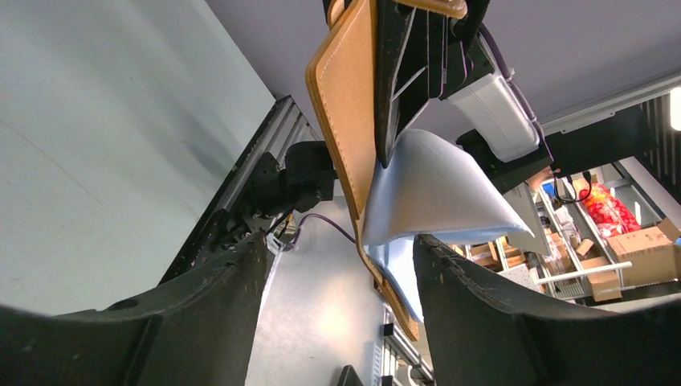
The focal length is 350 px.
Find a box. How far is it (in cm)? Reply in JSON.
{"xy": [644, 247], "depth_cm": 348.6}
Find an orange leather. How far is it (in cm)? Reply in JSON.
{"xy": [339, 74], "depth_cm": 11.5}
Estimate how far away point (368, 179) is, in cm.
15.4
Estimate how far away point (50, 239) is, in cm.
29.9
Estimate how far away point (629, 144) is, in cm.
80.8
